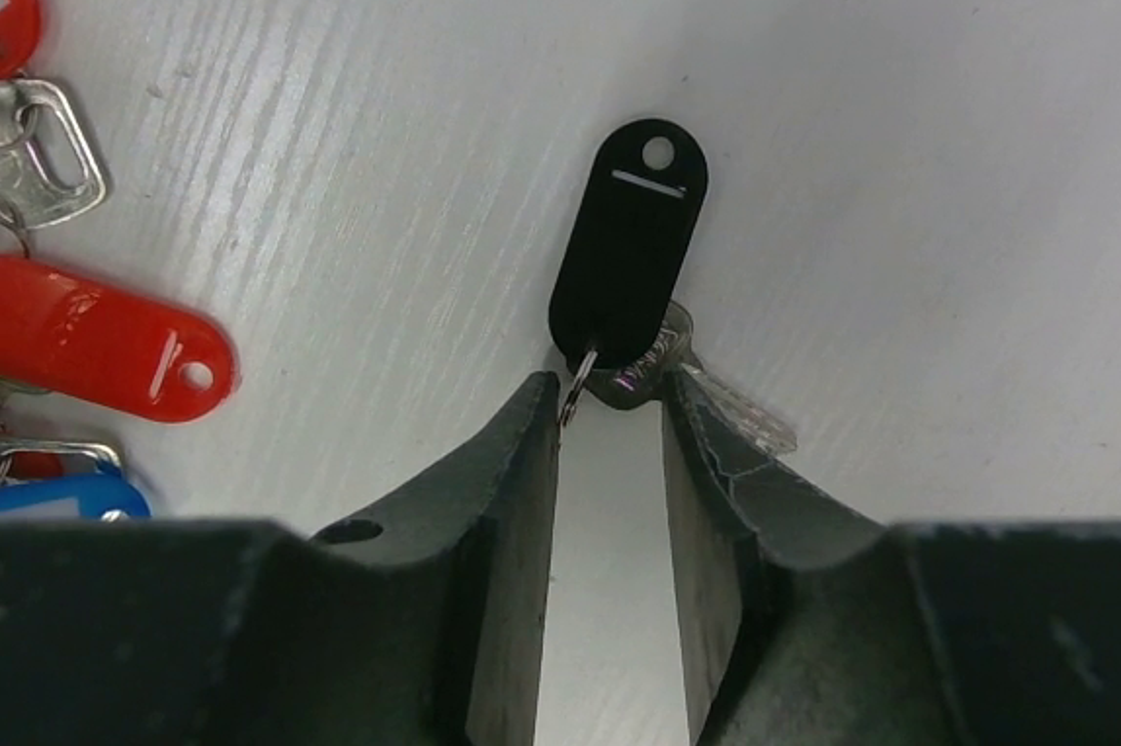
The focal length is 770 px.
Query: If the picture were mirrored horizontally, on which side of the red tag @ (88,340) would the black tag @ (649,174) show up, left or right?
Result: left
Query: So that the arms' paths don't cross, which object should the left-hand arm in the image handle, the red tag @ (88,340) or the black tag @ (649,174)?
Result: the red tag
